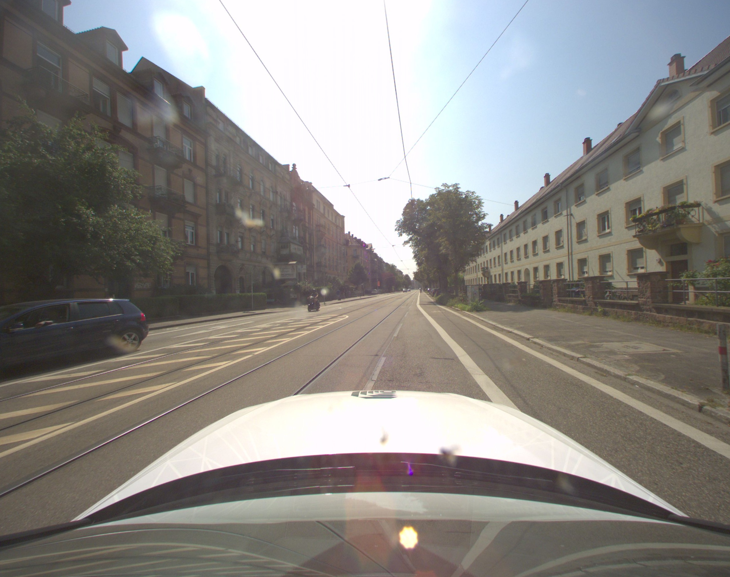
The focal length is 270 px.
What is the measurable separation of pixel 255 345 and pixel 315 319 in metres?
7.07

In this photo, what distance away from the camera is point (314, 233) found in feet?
164

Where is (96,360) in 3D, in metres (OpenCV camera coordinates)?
(-6.57, 1.75, 6.56)

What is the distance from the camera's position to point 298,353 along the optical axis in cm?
676

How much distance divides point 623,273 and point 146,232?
27.0 m

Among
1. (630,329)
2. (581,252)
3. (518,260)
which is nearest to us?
(630,329)

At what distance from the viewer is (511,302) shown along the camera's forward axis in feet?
70.0

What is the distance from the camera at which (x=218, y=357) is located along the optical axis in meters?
6.55

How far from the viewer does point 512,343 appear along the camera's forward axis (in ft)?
25.1

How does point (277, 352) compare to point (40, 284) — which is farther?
point (40, 284)

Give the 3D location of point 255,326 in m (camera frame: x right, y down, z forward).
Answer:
(-5.14, 1.75, 12.23)

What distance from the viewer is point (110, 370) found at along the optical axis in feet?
18.9

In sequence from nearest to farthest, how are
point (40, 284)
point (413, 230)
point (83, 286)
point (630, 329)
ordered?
point (630, 329)
point (40, 284)
point (83, 286)
point (413, 230)

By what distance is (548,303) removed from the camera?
15.8 m

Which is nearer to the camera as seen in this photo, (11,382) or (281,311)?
(11,382)

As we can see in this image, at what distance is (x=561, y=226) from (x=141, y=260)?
31.4 meters

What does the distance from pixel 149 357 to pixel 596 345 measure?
10.7 m

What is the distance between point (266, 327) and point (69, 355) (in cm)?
620

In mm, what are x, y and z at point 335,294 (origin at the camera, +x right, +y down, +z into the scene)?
(-5540, 1176, 43271)

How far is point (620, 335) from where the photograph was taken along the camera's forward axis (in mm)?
7291

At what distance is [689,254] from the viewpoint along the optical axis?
527 inches

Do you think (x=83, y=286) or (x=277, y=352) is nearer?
(x=277, y=352)

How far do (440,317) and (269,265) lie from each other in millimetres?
27744
